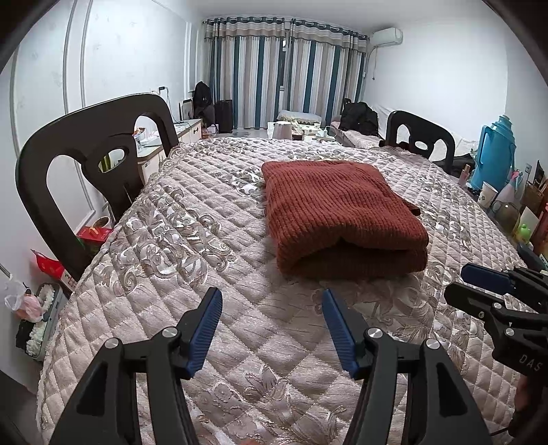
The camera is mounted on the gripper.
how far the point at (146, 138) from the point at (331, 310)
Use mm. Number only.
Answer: 2230
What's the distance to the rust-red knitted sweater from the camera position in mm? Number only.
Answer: 164
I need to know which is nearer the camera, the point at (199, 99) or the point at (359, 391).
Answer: point at (359, 391)
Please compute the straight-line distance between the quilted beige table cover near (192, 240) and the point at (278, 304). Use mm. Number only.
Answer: 121
